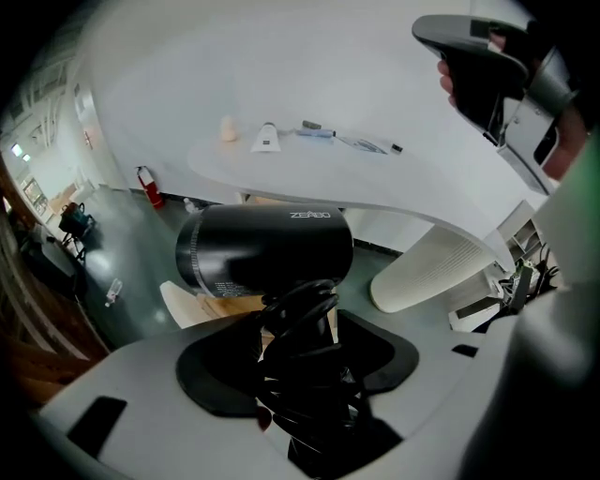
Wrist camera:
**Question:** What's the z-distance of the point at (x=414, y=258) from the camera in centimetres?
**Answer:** 51.4

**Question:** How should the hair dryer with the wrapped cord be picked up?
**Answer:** Grip it around its barrel

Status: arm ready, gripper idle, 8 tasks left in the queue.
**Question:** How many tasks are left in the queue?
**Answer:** 8 tasks

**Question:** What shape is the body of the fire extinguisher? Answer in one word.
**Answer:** Cylindrical

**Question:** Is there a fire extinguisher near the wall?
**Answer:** Yes, there is

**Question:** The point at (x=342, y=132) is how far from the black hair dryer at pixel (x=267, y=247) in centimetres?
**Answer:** 59.7

